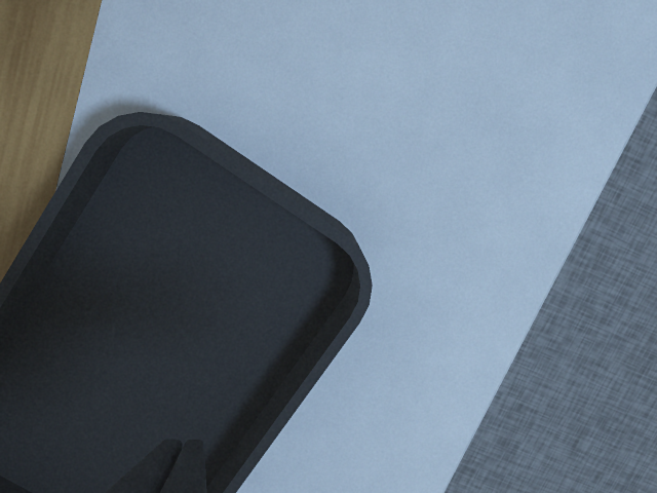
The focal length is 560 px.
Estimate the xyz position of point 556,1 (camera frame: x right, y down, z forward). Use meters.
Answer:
(0.092, -0.099, 0.225)

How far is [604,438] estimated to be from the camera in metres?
1.15

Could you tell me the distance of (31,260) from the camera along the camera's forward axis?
20.7 centimetres

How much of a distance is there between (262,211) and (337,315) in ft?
0.18

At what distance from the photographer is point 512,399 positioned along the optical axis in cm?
111.8

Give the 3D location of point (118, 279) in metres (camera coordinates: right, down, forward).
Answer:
(-0.089, 0.014, 0.237)

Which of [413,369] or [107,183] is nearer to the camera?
[107,183]

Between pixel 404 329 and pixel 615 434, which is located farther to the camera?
pixel 615 434

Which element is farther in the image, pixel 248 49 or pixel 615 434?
pixel 615 434

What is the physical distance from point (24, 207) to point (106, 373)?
0.258 feet

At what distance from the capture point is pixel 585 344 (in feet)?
3.61

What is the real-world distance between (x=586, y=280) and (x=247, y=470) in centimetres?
100.1

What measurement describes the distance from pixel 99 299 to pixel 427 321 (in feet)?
0.47

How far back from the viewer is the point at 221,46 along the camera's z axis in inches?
8.78

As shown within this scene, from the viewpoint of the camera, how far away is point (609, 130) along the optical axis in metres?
0.24

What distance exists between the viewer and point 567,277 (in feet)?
3.51

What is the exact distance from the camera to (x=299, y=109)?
229mm

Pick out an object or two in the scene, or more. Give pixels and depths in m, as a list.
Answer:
- tray [166, 310]: 0.240 m
